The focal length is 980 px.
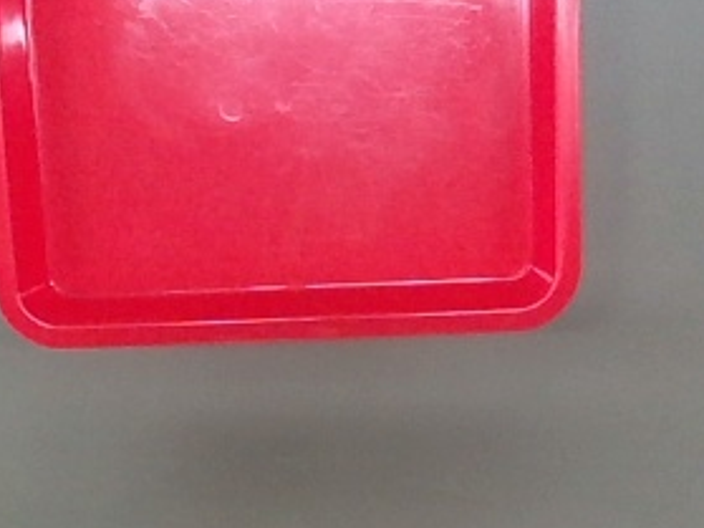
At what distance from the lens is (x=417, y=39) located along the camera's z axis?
55.4 cm

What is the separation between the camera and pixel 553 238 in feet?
1.809

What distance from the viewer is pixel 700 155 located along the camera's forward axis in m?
0.567

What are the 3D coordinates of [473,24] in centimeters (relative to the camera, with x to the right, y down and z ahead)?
(6.9, -13.7, 55.2)

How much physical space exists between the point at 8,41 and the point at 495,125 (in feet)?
0.906

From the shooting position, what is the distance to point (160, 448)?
1.969 feet

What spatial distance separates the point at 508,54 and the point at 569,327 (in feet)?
0.544

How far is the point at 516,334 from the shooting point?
0.586m

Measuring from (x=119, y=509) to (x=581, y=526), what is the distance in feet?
0.936

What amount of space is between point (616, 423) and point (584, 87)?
0.204 meters

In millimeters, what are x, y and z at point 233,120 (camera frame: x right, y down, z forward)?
(-68, -83, 562)

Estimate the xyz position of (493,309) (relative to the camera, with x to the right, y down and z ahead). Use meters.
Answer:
(0.081, 0.026, 0.556)

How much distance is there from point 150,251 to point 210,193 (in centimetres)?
5.0

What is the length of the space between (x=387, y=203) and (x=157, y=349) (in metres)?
0.162

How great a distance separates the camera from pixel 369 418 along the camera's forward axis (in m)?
0.596

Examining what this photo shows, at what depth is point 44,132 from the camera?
564 mm

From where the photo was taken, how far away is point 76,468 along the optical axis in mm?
603

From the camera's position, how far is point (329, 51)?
55.5 cm
